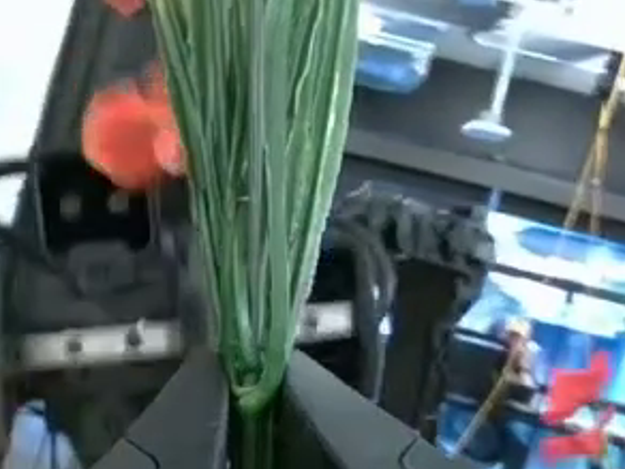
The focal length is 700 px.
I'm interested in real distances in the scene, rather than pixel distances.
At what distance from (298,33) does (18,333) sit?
0.491 feet

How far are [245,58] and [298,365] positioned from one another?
48 millimetres

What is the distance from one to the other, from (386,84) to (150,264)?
14.920 feet

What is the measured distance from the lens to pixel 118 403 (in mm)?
218

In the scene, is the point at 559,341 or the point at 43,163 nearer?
the point at 43,163

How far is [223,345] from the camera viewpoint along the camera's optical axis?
104mm

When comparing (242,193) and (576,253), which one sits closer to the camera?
(242,193)

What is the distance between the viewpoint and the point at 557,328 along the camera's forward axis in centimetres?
487.1

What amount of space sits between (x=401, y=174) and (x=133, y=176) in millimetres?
4685

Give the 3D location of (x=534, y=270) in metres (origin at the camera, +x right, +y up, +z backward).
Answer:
(1.437, -0.249, -4.901)

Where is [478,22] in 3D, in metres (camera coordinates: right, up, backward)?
(0.803, 1.056, -3.693)

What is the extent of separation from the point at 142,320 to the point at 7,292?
0.147ft

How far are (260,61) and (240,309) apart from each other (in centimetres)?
3.8

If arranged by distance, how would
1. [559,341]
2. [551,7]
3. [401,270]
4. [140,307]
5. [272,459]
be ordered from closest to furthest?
[272,459], [140,307], [401,270], [551,7], [559,341]

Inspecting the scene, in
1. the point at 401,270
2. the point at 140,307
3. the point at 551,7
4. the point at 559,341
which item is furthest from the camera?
the point at 559,341

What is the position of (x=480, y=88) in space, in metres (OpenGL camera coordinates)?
(1.068, 0.949, -4.831)

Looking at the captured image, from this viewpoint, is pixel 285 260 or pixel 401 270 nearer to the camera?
pixel 285 260

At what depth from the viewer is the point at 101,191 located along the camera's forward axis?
24.4 cm

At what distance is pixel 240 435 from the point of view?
9.7cm

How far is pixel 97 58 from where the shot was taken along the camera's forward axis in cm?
54.0

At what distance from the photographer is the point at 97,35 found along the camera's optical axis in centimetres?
54.0

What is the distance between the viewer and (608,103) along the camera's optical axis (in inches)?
188.23

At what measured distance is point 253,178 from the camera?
107 mm
